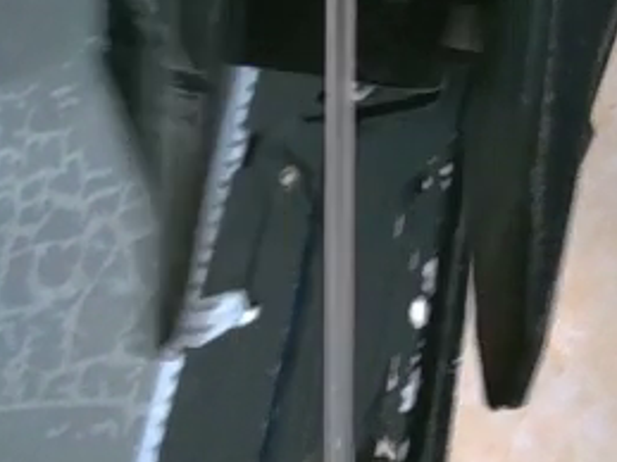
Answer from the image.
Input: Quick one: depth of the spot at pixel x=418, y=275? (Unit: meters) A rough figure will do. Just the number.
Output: 0.40
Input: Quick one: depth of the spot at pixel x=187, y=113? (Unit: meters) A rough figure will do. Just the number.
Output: 0.12
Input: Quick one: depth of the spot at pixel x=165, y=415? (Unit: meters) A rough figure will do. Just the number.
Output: 0.44
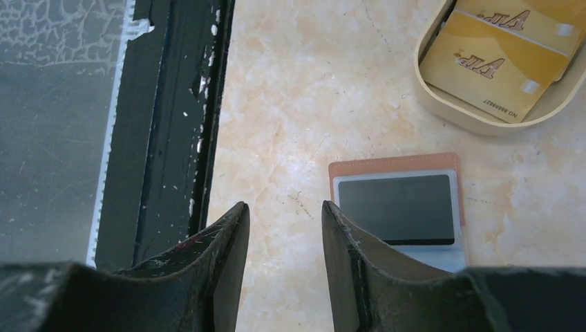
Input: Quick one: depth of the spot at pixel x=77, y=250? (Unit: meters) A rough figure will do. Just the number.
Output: 0.34
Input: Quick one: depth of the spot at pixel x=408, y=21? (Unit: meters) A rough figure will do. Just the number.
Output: 0.26
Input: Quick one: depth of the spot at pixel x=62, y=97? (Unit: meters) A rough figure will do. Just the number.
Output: 0.37
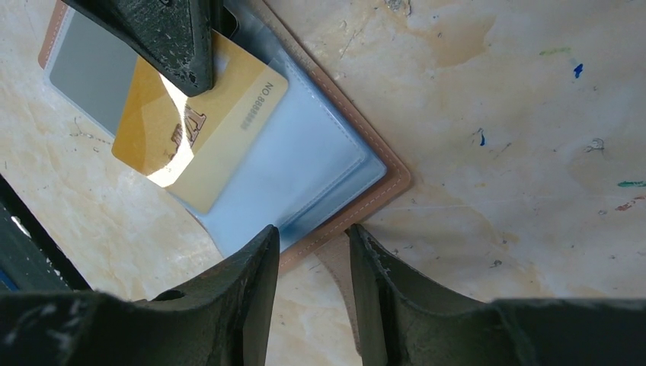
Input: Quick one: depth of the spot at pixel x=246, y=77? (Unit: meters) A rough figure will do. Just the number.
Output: 0.12
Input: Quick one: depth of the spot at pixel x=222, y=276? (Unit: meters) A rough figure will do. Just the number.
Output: 0.09
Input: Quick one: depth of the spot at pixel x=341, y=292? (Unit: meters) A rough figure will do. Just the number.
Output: 0.17
